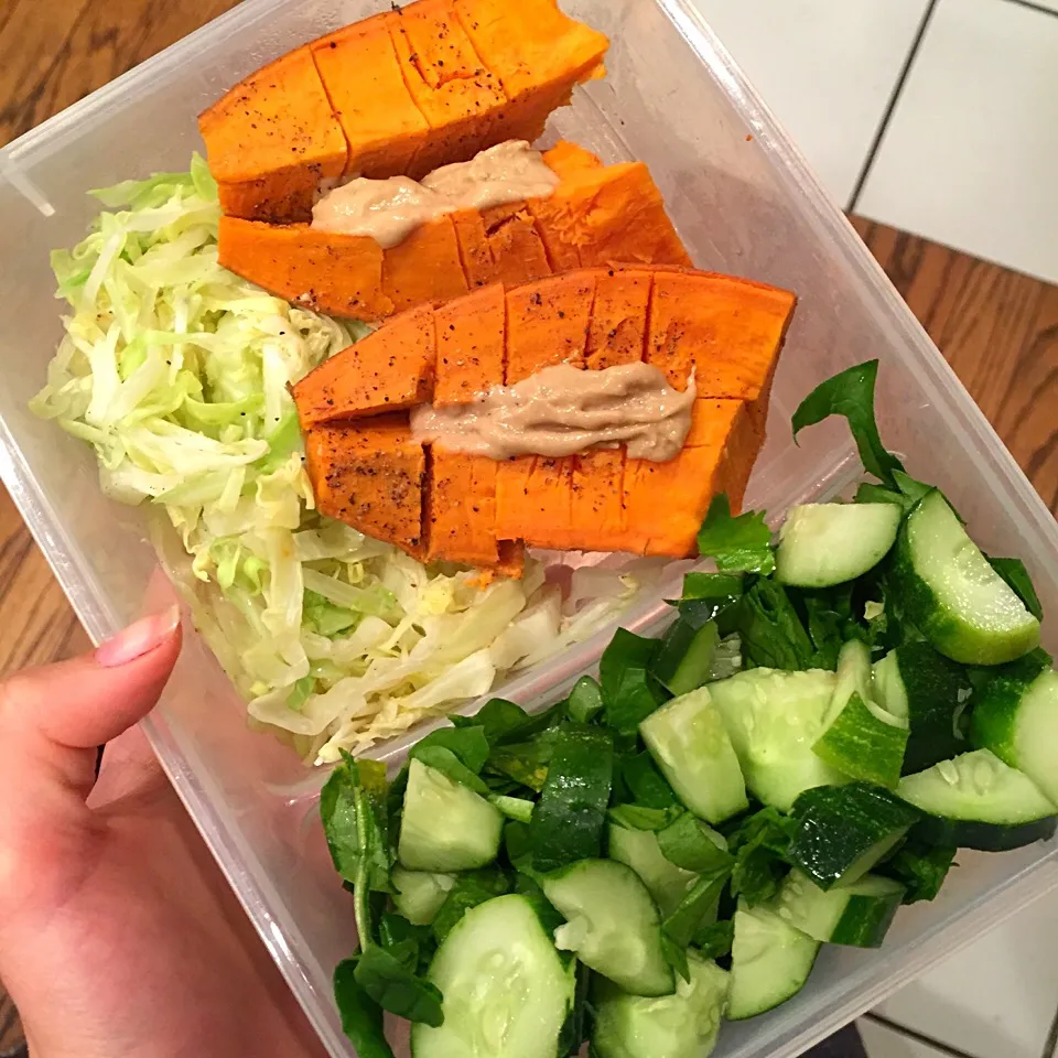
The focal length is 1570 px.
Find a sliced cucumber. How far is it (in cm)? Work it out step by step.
Pixel: (959, 591)
Edges: (908, 516), (1007, 659)
Size in pixels = √((1007 − 908)² + (659 − 516)²) = 174 px
Actual size ≈ 3.5 cm
Distance from the camera = focal length × actual size ÷ size in pixels = 1570 × 3.5 ÷ 174 = 31.6 cm
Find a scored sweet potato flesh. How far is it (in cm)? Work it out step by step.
Pixel: (541, 483)
Edges: (312, 461), (775, 364)
Size in pixels = √((775 − 312)² + (461 − 364)²) = 473 px
Actual size ≈ 10.1 cm
Distance from the camera = focal length × actual size ÷ size in pixels = 1570 × 10.1 ÷ 473 = 33.5 cm
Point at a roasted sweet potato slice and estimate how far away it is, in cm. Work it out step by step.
Pixel: (273, 140)
Edges: (256, 217), (300, 47)
Size in pixels = √((300 − 256)² + (217 − 47)²) = 176 px
Actual size ≈ 3.8 cm
Distance from the camera = focal length × actual size ÷ size in pixels = 1570 × 3.8 ÷ 176 = 33.9 cm
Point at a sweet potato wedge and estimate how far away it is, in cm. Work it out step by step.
Pixel: (431, 252)
Edges: (226, 266), (666, 219)
Size in pixels = √((666 − 226)² + (266 − 219)²) = 443 px
Actual size ≈ 9.8 cm
Distance from the camera = focal length × actual size ÷ size in pixels = 1570 × 9.8 ÷ 443 = 34.7 cm
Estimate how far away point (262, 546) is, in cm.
34.5
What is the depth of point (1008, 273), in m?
0.433
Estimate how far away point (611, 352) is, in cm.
33.2
